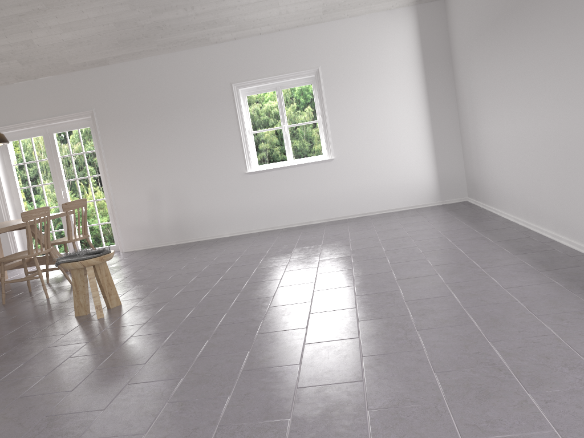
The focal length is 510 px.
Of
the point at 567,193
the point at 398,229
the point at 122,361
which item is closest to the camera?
the point at 122,361

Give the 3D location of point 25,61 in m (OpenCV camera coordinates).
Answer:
(-3.61, -2.14, 6.86)

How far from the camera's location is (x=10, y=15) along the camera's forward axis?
6200 millimetres

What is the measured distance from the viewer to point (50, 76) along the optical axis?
7132 mm

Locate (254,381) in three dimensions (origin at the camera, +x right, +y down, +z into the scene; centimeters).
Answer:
(-18, 77, 240)

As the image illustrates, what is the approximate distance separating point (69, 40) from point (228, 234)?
3.31m

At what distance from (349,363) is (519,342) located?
792mm

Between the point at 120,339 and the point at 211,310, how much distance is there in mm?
654

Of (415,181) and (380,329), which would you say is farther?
(415,181)

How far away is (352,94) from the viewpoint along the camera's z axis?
22.3ft

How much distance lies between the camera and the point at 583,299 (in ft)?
8.98

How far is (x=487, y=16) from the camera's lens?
4.91m

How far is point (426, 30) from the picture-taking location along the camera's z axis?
6589mm

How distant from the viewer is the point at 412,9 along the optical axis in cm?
657

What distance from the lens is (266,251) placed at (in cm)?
565

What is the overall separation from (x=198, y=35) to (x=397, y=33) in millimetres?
2615

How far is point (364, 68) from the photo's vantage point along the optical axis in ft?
22.1

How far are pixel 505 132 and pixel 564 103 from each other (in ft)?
4.47

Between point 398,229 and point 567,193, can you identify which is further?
point 398,229

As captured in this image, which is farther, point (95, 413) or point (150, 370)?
point (150, 370)

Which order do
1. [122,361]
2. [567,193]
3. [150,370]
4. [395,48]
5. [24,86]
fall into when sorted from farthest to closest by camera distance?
[24,86]
[395,48]
[567,193]
[122,361]
[150,370]

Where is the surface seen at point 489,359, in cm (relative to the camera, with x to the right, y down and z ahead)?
(87, 62, 223)

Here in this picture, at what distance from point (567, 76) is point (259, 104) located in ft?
14.5
